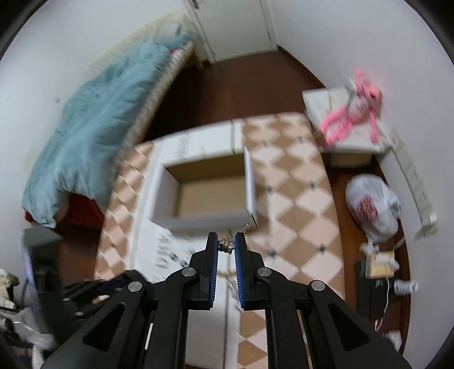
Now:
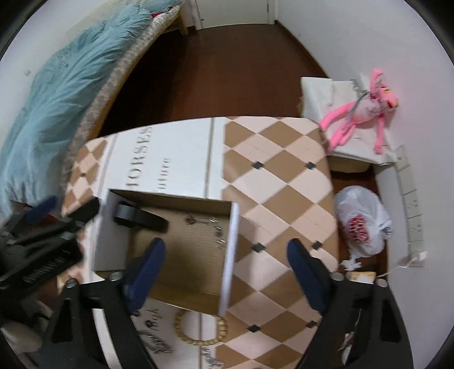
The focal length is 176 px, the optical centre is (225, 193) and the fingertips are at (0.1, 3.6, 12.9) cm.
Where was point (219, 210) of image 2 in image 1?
[239, 168]
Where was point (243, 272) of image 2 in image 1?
[263, 210]
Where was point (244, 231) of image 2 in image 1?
[258, 180]
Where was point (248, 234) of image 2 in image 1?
[261, 181]
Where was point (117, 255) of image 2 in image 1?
[168, 209]
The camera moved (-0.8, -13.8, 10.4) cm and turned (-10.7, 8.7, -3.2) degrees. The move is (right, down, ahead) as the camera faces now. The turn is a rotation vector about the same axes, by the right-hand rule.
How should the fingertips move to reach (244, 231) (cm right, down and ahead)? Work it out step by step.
In image 1: (258, 180)
Lens distortion: small
With the camera's turn undone = (258, 180) rotated by (10.7, -8.7, 3.2) degrees = (233, 148)
Parallax in y = 148 - 231 = -83 px
Pixels from centre = 148 - 193 = -45 px
Depth = (focal length × move down - pixels from centre × move ahead) / parallax = (176 × (-13.8) - (-45) × 10.4) / (-83) = (-2428.8 - (-468)) / (-83) = -1960.8 / (-83) = 23.6 cm
Right of the camera ≈ 2.6 cm
Down from the camera ≈ 5.3 cm
From the fingertips = (right, down, depth) - fingertips = (2.6, 5.3, 23.6) - (0.1, 3.6, 12.9) = (2.5, 1.7, 10.7) cm
Between the fingers? no
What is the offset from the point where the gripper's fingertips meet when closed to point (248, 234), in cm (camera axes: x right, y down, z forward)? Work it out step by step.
In image 1: (261, 181)
Lens distortion: small
With the camera's turn undone = (261, 181) rotated by (10.7, -8.7, 3.2) degrees = (236, 149)
Parallax in y = 149 - 234 = -85 px
Pixels from centre = 149 - 193 = -44 px
Depth = (focal length × move down - pixels from centre × move ahead) / parallax = (176 × (-13.8) - (-44) × 10.4) / (-85) = (-2428.8 - (-457.6)) / (-85) = -1971.2 / (-85) = 23.2 cm
Right of the camera = (x - centre x) × depth / focal length = (248 - 225) × 23.2 / 176 = 3.0 cm
Down from the camera = (y - centre y) × depth / focal length = (234 - 193) × 23.2 / 176 = 5.4 cm
From the fingertips = (right, down, depth) - fingertips = (3.0, 5.4, 23.2) - (0.1, 3.6, 12.9) = (2.9, 1.8, 10.3) cm
Between the fingers? no
